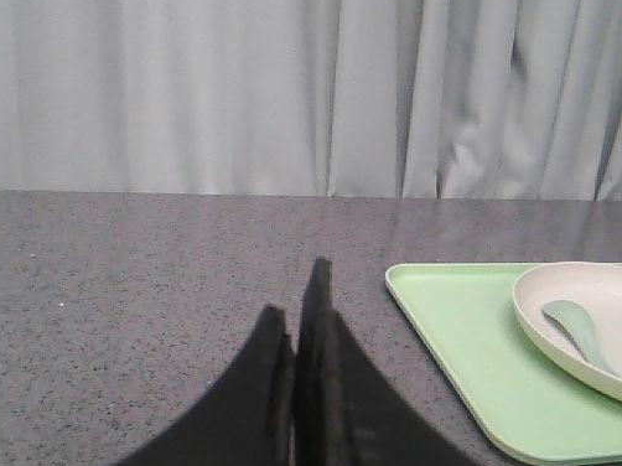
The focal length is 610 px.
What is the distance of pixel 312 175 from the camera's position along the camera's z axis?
2.681 feet

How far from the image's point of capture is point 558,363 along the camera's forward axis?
467 mm

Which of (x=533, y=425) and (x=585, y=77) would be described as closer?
(x=533, y=425)

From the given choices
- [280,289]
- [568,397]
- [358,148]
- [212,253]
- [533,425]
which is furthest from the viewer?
[358,148]

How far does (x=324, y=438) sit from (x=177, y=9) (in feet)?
2.28

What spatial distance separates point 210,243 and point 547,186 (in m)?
0.53

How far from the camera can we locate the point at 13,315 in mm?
489

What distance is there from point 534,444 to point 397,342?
5.21 inches

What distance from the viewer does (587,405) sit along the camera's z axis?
0.45 meters

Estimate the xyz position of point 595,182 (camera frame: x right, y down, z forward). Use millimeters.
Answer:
(429, -76, 923)

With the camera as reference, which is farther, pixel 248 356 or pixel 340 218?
pixel 340 218

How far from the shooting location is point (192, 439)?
0.07 m

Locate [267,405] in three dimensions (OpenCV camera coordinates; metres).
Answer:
(-0.006, 0.023, 0.082)

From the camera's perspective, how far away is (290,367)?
0.11 metres

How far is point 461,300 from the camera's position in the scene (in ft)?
1.89

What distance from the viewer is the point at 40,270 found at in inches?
22.01

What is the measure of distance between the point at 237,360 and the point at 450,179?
0.81 m

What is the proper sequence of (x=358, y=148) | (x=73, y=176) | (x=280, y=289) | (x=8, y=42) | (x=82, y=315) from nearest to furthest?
(x=82, y=315) → (x=280, y=289) → (x=8, y=42) → (x=73, y=176) → (x=358, y=148)

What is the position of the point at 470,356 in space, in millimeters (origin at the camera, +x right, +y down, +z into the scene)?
(127, 98, 491)

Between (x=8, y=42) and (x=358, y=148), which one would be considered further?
(x=358, y=148)

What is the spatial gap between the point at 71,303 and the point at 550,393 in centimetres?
38.7

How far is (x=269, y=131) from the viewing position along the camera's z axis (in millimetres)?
779

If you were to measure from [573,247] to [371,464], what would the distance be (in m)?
0.74
